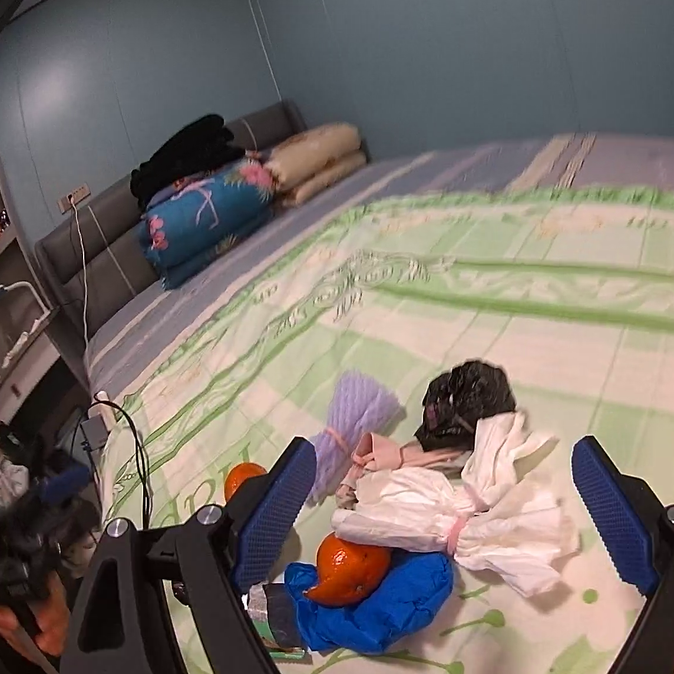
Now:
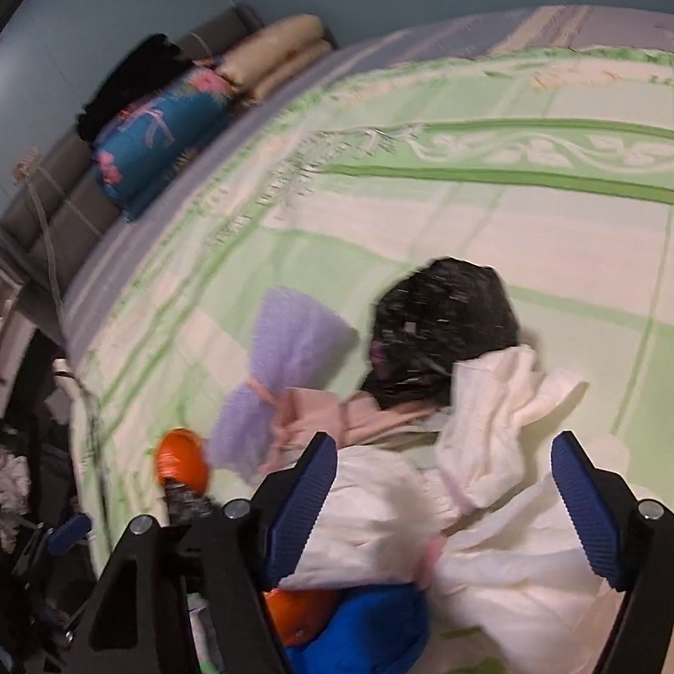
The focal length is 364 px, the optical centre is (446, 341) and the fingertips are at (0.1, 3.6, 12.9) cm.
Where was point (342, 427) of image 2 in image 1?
[400, 460]
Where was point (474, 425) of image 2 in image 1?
[487, 455]
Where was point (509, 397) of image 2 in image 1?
[509, 440]
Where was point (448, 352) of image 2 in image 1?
[473, 413]
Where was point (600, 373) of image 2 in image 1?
[565, 432]
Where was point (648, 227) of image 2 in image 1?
[606, 341]
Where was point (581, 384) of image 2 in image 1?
[553, 438]
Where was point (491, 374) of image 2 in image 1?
[499, 425]
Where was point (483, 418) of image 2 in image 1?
[493, 451]
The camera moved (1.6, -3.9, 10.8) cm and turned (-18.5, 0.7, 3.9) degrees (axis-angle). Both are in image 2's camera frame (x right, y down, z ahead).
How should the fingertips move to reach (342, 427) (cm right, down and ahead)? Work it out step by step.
Same point in image 1: (400, 460)
Lens distortion: small
With the camera's turn undone = (400, 460) rotated by (18.5, -0.7, -3.9) degrees = (402, 341)
Parallax in y = 341 - 427 = -86 px
Pixels from centre = 341 - 341 = 0 px
Depth = (focal length * move down - pixels from centre * move ahead) / parallax = (364 * (-3.9) - 0 * 10.8) / (-86) = (-1419.6 - 0) / (-86) = -1419.6 / (-86) = 16.5 cm
Right of the camera ≈ -5.0 cm
Down from the camera ≈ 4.1 cm
Offset = (right, down, depth) - fingertips = (-5.0, 4.1, 16.5) - (0.1, 3.6, 12.9) = (-5.1, 0.5, 3.6) cm
Between the fingers? no
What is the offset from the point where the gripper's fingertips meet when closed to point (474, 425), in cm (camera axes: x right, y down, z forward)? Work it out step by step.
Same point in image 1: (487, 455)
Lens distortion: small
With the camera's turn undone = (487, 455) rotated by (18.5, -0.7, -3.9) degrees = (484, 331)
Parallax in y = 331 - 425 = -94 px
Pixels from centre = 331 - 341 = -10 px
Depth = (focal length * move down - pixels from centre * move ahead) / parallax = (364 * (-3.9) - (-10) * 10.8) / (-94) = (-1419.6 - (-108)) / (-94) = -1311.6 / (-94) = 14.0 cm
Right of the camera = (x - centre x) * depth / focal length = (474 - 446) * 14.0 / 364 = 1.1 cm
Down from the camera = (y - centre y) * depth / focal length = (425 - 341) * 14.0 / 364 = 3.2 cm
Offset = (right, down, depth) - fingertips = (1.1, 3.2, 14.0) - (0.1, 3.6, 12.9) = (1.0, -0.4, 1.1) cm
Between the fingers? maybe
